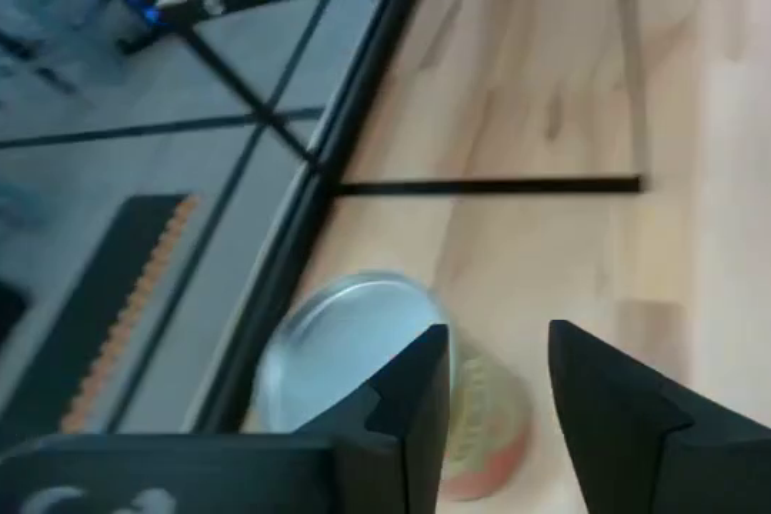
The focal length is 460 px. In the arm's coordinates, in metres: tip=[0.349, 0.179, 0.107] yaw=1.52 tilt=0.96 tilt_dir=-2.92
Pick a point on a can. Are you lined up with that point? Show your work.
Can: pixel (356, 323)
Spot straight below the gripper: (574, 437)
Offset right in the picture ≈ -0.051 m
Offset up in the picture ≈ 0.020 m
Picture right, in the arm's axes = (cos(yaw), sin(yaw)) = (cos(1.52), sin(1.52)) = (0.051, 0.999)
Picture up, in the arm's axes = (-sin(yaw), cos(yaw)) = (-0.999, 0.051)
Move = offset right × picture right + offset up × picture up = -0.051 × (0.051, 0.999) + 0.020 × (-0.999, 0.051) = (-0.023, -0.050) m
New position = tip + move = (0.349, 0.179) + (-0.023, -0.050) = (0.326, 0.129) m
Distance to move = √((-0.023)² + (-0.050)²) = 0.055 m
Lined up (within 0.02 m)? 0.055 ≥ 0.02, so no
